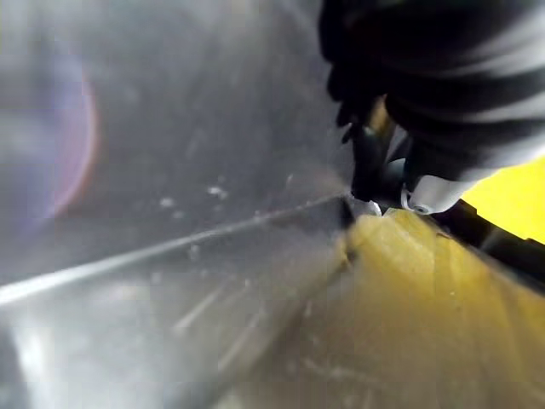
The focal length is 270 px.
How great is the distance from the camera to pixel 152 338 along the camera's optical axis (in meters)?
0.066

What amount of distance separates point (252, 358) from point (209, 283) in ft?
0.091

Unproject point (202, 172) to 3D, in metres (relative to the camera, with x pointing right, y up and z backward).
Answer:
(-0.023, 0.014, -0.079)

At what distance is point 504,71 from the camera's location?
2.24 inches

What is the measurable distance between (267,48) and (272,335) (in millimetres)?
82

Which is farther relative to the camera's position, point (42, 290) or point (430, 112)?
point (430, 112)

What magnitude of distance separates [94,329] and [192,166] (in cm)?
4.5

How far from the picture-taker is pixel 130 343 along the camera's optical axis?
60 millimetres

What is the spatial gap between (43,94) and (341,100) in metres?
0.071

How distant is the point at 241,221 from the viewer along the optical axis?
86 mm

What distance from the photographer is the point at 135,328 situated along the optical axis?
0.060m

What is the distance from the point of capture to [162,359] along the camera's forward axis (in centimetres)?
6.4

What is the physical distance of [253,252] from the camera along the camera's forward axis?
0.082 meters

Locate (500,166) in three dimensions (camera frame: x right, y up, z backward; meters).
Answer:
(0.068, 0.016, -0.082)

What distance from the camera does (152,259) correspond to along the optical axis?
0.062m

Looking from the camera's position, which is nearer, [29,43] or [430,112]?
[29,43]

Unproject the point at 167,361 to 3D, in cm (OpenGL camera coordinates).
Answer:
(-2.7, -3.4, -6.4)

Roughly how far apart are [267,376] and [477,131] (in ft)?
0.291

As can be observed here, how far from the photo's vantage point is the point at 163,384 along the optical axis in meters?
0.061

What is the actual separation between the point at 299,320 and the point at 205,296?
4.3 centimetres

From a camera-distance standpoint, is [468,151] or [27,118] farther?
[468,151]
